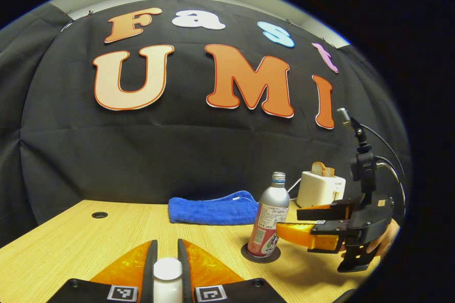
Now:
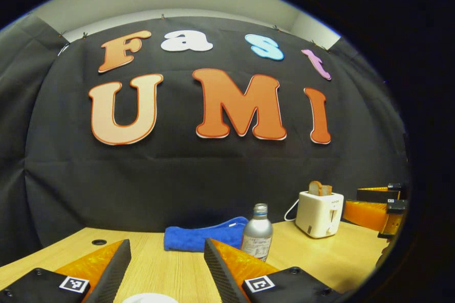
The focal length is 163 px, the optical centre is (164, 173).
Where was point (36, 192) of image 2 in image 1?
[31, 164]
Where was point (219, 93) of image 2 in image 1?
[231, 67]
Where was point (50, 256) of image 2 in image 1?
[48, 234]
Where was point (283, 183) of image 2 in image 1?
[288, 161]
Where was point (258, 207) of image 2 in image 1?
[277, 174]
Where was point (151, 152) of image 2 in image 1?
[158, 118]
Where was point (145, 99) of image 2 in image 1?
[154, 67]
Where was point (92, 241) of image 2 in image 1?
[92, 214]
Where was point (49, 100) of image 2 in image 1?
[50, 69]
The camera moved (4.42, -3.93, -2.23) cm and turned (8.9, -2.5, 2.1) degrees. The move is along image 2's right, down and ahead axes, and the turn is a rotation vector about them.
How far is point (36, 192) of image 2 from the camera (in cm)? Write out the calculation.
Same point in image 1: (31, 164)
Lens distortion: too large to triangulate
Depth ≈ 57.1 cm
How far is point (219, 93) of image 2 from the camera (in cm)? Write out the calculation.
Same point in image 1: (231, 67)
Lens distortion: too large to triangulate
Depth ≈ 51.4 cm
